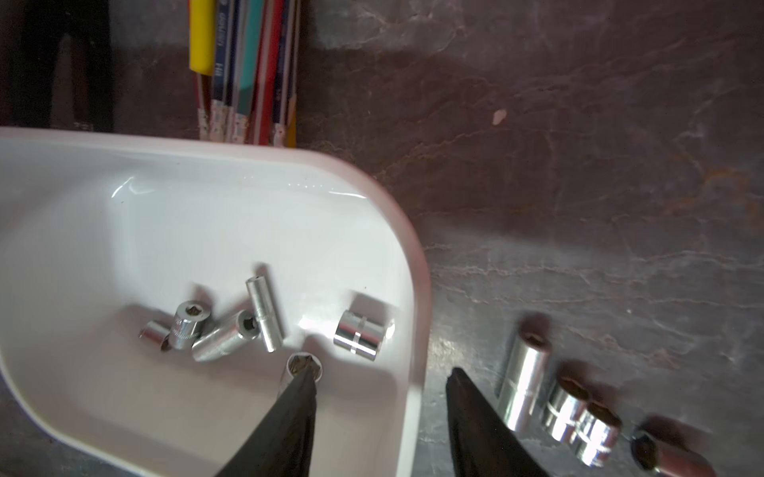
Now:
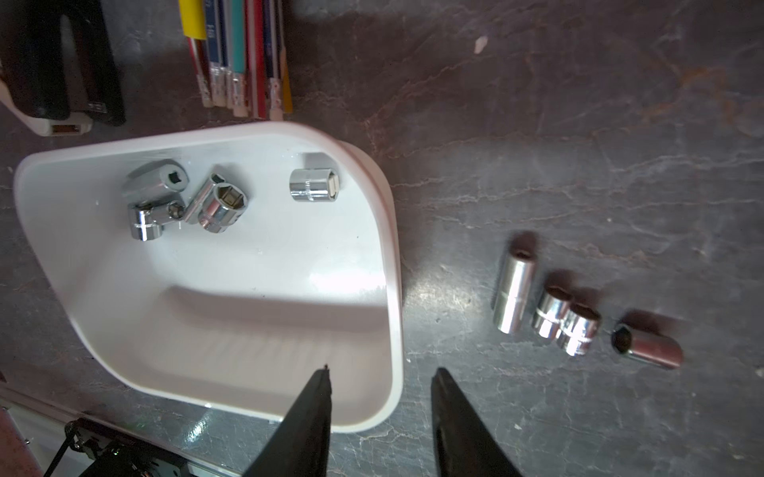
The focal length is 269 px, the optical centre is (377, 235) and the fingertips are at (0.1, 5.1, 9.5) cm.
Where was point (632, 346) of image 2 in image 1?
[658, 463]
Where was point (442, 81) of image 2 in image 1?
[457, 147]
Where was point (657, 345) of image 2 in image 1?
[687, 464]
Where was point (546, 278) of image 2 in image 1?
[559, 367]
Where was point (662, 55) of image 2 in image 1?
[684, 150]
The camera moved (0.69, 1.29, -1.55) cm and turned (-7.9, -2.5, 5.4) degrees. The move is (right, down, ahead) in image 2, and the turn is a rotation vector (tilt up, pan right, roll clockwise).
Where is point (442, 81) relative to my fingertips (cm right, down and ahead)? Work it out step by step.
Match in image 1: (457, 147)
Lens distortion: small
Corrected for the turn = (457, 147) rotated by (7.9, 2.5, -5.4) degrees = (464, 94)
Disparity in x = 464 − 442 = 22 px
Pixels from centre = 464 − 377 = 87 px
Depth = (focal length × move right − pixels from centre × move ahead) / disparity = (269 × 0.69 − 87 × (-1.55)) / 22 = (185.61 − (-134.85)) / 22 = 320.46 / 22 = 14.6 cm
Right of the camera ≈ 3.6 cm
Down from the camera ≈ -7.8 cm
Offset = (right, down, depth) − fingertips = (3.6, -7.8, 14.6) − (0.1, 5.1, 9.5) = (3.5, -12.9, 5.1) cm
Between the fingers? no
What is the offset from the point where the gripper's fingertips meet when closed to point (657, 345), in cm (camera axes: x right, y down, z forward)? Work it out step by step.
Match in image 1: (687, 464)
Lens distortion: small
Corrected for the turn = (687, 464) rotated by (7.9, 2.5, -5.4) degrees = (702, 388)
Disparity in x = 702 − 657 = 45 px
Pixels from centre = 702 − 377 = 325 px
Depth = (focal length × move right − pixels from centre × move ahead) / disparity = (269 × 0.69 − 325 × (-1.55)) / 45 = (185.61 − (-503.75)) / 45 = 689.36 / 45 = 15.3 cm
Right of the camera ≈ 16.1 cm
Down from the camera ≈ 5.9 cm
Offset = (right, down, depth) − fingertips = (16.1, 5.9, 15.3) − (0.1, 5.1, 9.5) = (16.0, 0.8, 5.8) cm
Between the fingers? no
